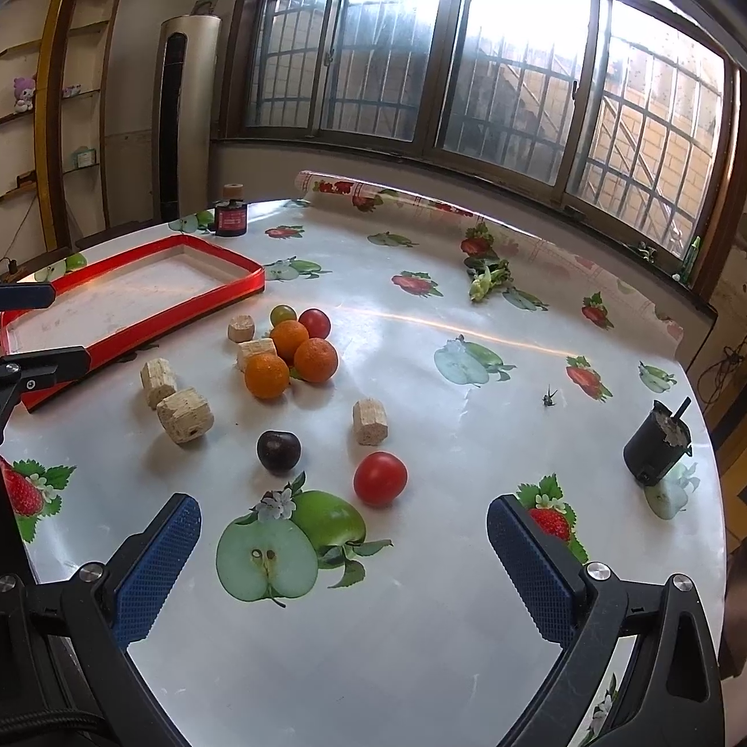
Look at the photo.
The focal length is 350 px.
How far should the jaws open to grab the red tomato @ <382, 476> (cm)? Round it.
3

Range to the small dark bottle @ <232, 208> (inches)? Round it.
20

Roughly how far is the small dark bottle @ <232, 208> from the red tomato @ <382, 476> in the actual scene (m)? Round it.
0.52

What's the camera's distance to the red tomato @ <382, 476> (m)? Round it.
0.21

